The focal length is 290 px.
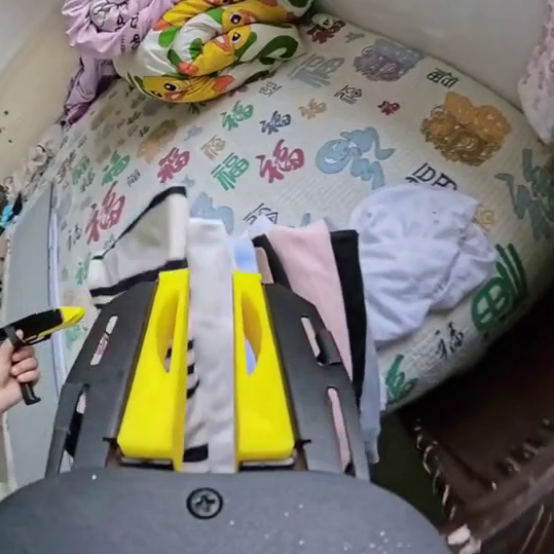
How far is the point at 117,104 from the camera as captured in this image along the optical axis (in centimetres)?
127.8

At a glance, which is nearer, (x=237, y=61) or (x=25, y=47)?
(x=237, y=61)

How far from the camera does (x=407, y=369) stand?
0.471 meters

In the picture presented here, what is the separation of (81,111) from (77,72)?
0.315 meters

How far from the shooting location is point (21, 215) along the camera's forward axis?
54.53 inches

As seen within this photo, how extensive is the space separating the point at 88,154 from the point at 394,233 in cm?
145.0

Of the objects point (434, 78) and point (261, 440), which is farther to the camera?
point (434, 78)

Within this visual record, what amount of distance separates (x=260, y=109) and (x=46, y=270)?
1.052 meters

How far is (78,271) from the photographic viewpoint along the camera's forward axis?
85.9 centimetres

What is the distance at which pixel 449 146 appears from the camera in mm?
551

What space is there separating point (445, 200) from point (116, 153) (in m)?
1.209

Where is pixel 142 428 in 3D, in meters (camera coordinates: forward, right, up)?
(0.056, -0.030, -0.035)

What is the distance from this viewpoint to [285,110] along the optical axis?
2.520 feet

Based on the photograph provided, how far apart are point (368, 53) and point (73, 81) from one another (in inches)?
76.75

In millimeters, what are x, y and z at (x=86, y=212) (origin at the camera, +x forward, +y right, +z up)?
(982, -757, 272)

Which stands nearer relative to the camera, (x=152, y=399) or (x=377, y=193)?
(x=152, y=399)

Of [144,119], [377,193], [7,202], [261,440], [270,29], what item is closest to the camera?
[261,440]

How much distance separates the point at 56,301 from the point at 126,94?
3.973 ft

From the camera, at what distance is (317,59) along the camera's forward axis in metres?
0.792

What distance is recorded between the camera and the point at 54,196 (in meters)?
1.217

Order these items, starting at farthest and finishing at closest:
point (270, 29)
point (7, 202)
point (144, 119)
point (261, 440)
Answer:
point (7, 202) > point (144, 119) > point (270, 29) > point (261, 440)

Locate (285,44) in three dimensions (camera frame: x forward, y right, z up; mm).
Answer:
(788, 68, 760)

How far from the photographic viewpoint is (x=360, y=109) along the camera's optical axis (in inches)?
26.39
